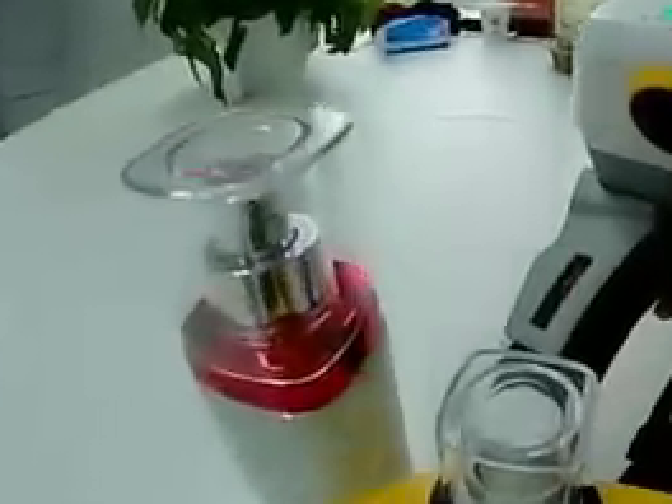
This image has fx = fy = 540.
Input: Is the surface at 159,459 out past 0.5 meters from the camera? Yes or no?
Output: No
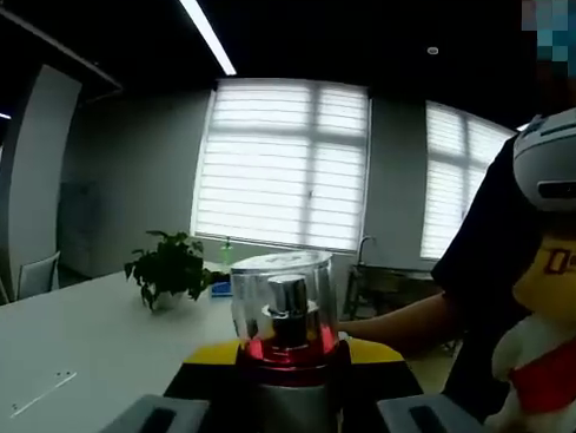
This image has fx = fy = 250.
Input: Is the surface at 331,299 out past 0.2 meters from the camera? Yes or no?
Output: No
